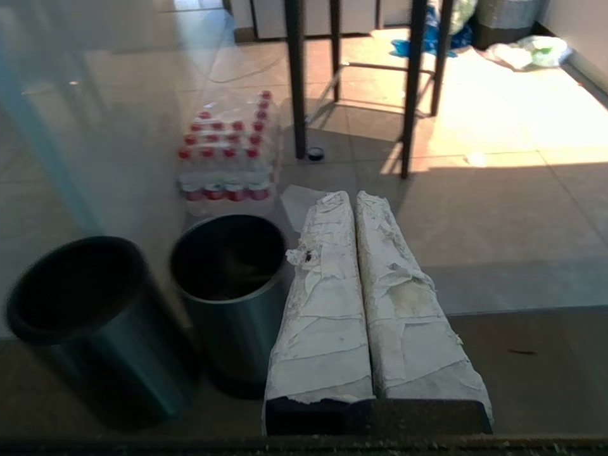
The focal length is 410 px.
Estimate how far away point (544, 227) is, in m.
1.10
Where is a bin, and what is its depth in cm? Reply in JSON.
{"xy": [119, 328], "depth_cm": 60.0}
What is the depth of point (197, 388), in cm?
83.1
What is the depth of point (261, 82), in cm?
183.7
